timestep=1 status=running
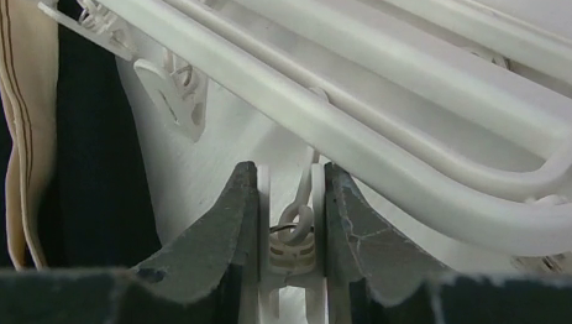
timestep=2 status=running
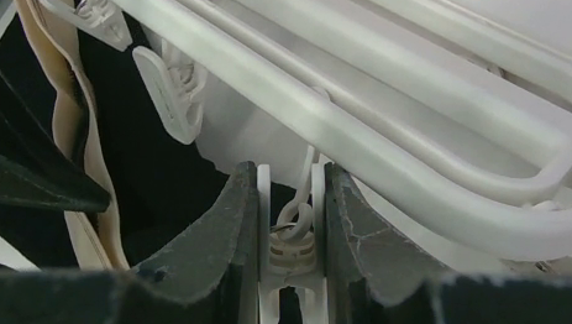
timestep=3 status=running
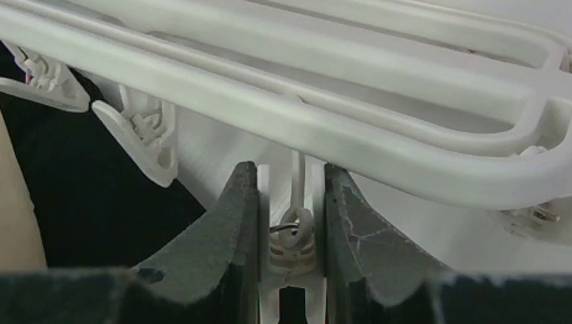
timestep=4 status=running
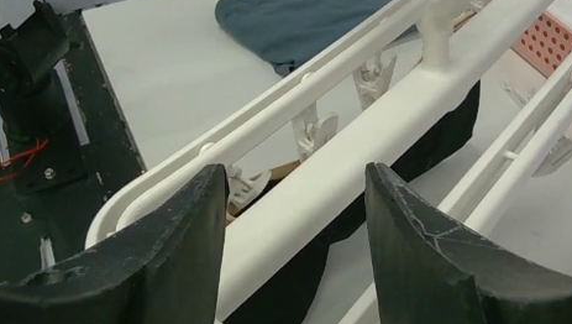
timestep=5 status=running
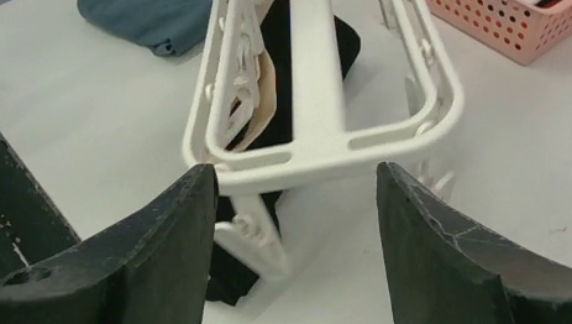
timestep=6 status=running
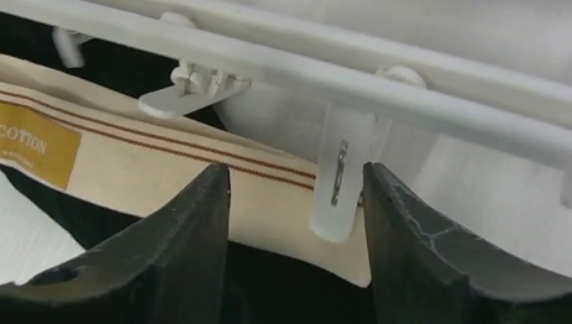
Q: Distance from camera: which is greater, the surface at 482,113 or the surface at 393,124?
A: The surface at 393,124 is deeper.
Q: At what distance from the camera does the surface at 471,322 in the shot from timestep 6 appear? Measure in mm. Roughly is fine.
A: Around 57 mm.
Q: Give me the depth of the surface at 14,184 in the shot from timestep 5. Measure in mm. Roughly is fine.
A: The camera is 548 mm from the surface at 14,184 in the shot from timestep 5.
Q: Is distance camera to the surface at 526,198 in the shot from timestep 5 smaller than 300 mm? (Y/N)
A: N
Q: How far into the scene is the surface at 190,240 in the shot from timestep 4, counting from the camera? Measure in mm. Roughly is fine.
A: About 100 mm.
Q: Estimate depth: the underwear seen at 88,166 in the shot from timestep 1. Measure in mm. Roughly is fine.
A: About 274 mm.
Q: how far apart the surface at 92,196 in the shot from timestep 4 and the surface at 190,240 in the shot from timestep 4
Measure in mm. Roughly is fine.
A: ~480 mm
